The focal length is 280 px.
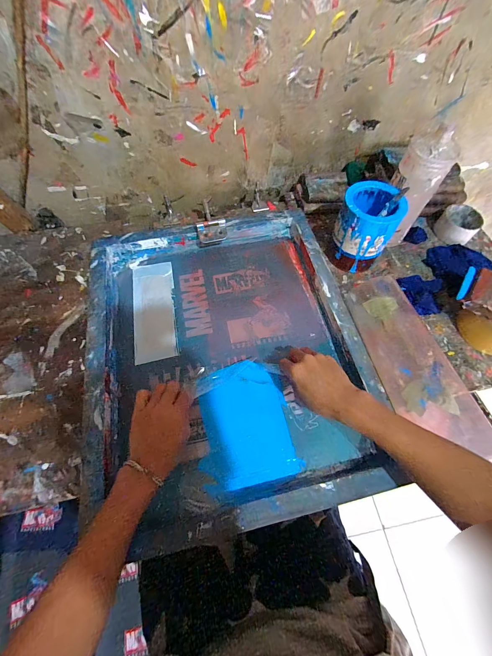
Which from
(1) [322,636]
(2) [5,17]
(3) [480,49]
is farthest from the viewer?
(3) [480,49]

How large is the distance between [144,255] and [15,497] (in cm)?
46.9

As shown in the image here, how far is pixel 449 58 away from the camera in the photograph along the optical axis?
54.6 centimetres

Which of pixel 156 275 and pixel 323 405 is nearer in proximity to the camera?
pixel 323 405

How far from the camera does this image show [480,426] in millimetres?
445

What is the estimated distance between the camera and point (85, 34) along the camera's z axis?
0.43 m

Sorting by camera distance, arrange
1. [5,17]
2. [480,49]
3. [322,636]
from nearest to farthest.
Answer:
[322,636] → [5,17] → [480,49]

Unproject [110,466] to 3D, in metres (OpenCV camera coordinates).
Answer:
(-0.194, 0.197, 0.406)

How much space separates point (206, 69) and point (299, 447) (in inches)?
25.74

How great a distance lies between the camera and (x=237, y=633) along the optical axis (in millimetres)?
361

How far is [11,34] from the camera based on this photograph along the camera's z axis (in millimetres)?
420

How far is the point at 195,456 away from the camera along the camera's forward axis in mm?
427

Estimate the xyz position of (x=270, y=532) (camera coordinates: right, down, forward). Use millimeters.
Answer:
(37, 313, 435)

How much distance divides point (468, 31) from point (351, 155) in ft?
0.84

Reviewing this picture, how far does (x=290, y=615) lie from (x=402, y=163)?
72.4 cm

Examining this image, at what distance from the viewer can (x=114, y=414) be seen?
1.489 feet

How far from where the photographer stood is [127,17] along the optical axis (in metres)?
0.42

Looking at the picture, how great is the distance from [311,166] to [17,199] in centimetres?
66.4

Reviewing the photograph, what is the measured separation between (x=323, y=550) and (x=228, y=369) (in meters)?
0.30

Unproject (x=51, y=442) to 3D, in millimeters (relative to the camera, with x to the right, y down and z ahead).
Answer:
(-303, 178, 443)

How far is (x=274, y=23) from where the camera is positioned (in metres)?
0.46

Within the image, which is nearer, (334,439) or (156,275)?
(334,439)

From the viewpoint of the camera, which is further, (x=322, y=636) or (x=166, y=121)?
(x=166, y=121)
